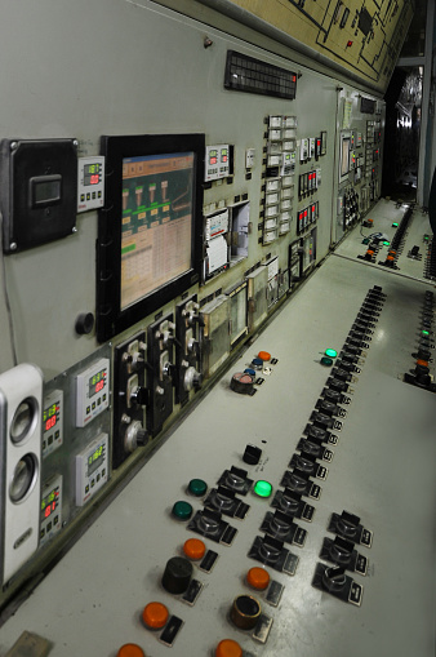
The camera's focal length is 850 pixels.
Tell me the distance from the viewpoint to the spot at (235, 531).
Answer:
145 cm
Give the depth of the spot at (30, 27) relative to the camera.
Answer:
119 cm
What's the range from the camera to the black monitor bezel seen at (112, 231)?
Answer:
142 cm
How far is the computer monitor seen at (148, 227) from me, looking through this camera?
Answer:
156 cm
